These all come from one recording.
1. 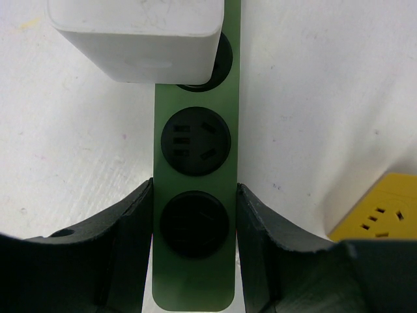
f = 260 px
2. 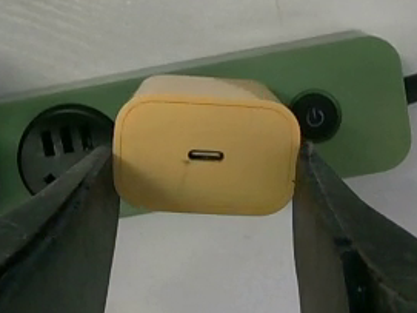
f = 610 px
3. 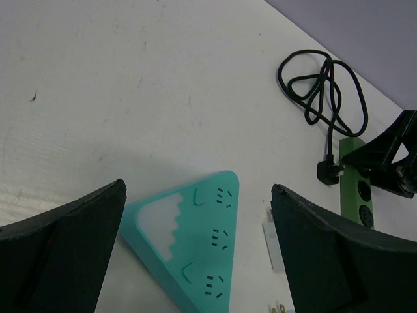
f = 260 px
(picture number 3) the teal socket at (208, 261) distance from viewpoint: 23 centimetres
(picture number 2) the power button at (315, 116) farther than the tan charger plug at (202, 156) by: 6 centimetres
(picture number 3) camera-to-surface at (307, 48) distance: 54 centimetres
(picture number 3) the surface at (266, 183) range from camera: 35 centimetres
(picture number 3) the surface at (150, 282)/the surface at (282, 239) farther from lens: The surface at (150, 282)
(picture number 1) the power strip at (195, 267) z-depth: 13 centimetres
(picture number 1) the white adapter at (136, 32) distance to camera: 8 centimetres
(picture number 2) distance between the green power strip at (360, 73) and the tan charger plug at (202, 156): 8 centimetres
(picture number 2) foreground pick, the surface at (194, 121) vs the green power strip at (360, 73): The surface at (194, 121)
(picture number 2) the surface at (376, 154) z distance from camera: 20 centimetres
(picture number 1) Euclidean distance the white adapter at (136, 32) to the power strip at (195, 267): 11 centimetres
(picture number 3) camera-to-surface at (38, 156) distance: 22 centimetres
